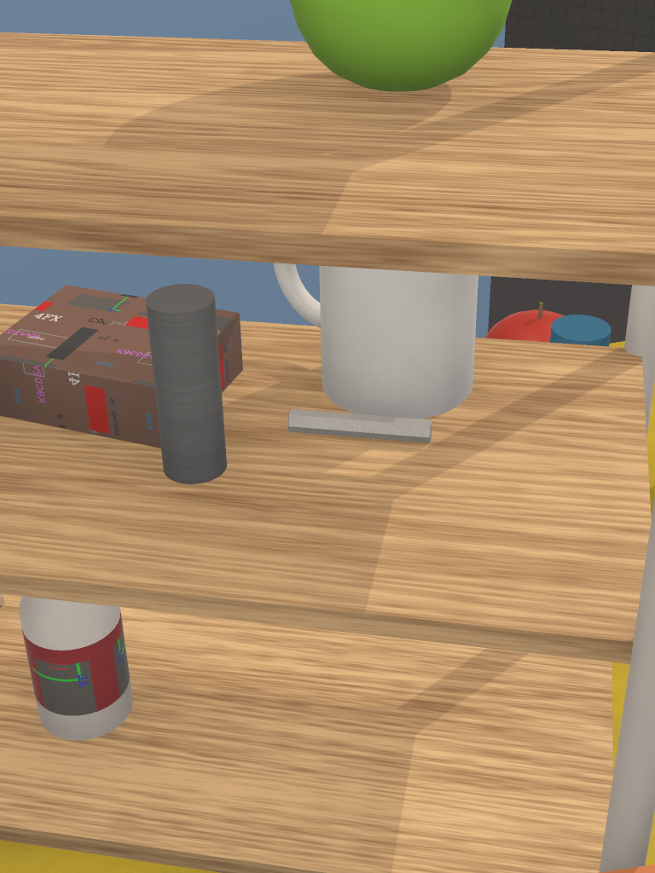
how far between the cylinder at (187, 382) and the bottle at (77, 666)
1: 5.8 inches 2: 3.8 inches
1: 5.8 inches
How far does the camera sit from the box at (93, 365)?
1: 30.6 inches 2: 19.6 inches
2: 19.6 inches
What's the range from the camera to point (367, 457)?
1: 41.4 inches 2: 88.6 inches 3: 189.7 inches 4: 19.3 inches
4: 19.3 inches
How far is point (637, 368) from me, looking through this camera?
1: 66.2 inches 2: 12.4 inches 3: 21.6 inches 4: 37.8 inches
3: 21.6 inches
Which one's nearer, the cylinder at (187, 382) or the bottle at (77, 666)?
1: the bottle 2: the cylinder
2: the cylinder
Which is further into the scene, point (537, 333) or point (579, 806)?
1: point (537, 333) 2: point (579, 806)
1: point (537, 333)
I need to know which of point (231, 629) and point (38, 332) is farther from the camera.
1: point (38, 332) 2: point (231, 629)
2: point (231, 629)
